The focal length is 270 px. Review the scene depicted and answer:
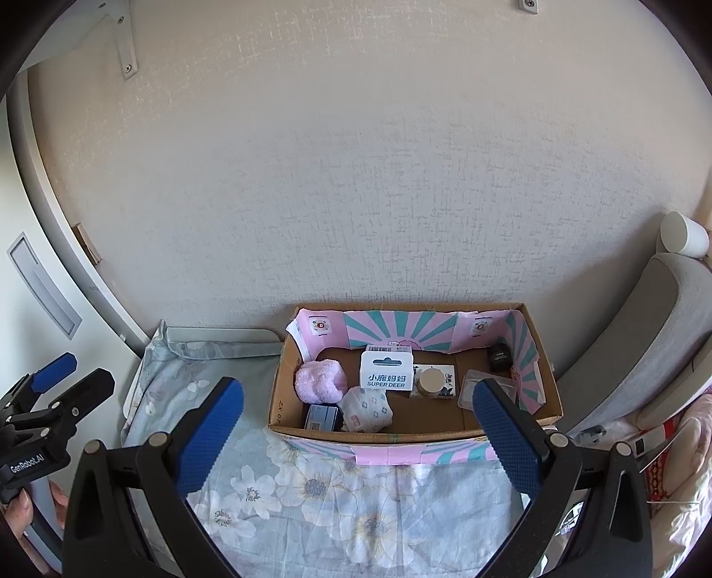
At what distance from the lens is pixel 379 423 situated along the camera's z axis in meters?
0.303

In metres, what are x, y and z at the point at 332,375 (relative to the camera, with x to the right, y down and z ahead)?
(-0.024, 0.088, 0.316)

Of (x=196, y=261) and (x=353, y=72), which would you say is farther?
(x=196, y=261)

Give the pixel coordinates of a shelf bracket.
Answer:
(127, 49)

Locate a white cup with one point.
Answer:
(683,234)

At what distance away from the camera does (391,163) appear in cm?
22.5

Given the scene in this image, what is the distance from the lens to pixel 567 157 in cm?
18.8

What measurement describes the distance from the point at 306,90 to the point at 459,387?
1.275 ft

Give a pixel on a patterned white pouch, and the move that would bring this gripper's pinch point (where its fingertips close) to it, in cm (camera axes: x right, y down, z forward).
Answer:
(370,410), offset (1.9, 9.3, 17.5)

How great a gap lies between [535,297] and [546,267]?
0.053m

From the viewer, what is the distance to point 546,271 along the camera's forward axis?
293mm

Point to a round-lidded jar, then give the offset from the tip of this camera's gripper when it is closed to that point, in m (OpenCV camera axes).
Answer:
[430,381], offset (0.095, 0.062, 0.187)

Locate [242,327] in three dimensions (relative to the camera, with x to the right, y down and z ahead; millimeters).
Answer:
(-170, 40, 397)

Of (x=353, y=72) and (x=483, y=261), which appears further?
(x=483, y=261)

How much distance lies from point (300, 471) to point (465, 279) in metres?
0.324

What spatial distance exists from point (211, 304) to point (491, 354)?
1.365 ft

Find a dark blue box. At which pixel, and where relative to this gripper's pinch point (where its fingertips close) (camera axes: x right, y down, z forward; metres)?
[323,417], offset (-0.037, 0.104, 0.179)

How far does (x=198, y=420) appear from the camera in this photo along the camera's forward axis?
7.2 cm

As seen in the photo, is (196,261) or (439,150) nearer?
(439,150)

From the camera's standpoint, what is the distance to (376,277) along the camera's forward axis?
31.7 centimetres

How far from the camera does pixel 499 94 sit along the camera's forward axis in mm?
164

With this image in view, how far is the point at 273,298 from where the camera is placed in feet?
1.139

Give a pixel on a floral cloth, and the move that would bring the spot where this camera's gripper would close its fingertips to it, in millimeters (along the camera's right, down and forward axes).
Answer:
[338,503], offset (-18, 216, 144)
